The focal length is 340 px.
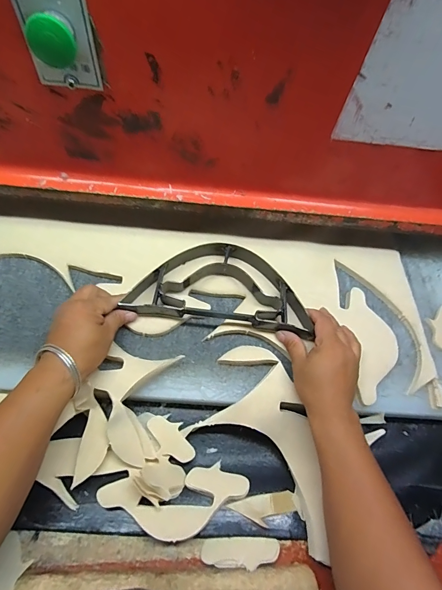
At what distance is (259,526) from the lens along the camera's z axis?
386mm

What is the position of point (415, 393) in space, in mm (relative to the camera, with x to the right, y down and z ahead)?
(264, 133, 465)

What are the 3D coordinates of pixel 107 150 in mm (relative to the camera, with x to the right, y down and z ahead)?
(-137, -175, 414)

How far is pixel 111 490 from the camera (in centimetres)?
38.4

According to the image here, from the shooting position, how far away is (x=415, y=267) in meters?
0.561

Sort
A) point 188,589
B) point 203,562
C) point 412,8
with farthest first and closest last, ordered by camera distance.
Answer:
point 203,562
point 188,589
point 412,8

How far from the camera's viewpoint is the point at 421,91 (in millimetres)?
338

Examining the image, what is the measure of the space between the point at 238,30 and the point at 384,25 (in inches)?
4.81

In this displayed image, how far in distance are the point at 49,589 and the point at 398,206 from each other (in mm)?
599

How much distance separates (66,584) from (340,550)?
10.63 inches

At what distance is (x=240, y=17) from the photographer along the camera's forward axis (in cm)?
28.8

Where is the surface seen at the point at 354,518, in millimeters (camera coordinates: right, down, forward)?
(132, 220, 337)

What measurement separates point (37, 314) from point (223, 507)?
0.340 meters

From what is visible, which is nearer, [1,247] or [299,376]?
[299,376]

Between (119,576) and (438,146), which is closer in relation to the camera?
(119,576)

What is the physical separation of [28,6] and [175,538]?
51.0cm

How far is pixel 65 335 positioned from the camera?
0.374 m

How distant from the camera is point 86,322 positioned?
1.259 ft

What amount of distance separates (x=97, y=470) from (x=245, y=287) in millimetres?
296

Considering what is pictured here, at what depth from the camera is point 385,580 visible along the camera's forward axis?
300mm

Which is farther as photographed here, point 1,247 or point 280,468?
point 1,247

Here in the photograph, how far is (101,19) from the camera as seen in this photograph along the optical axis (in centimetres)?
29.0

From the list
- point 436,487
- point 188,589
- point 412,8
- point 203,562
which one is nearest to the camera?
point 412,8
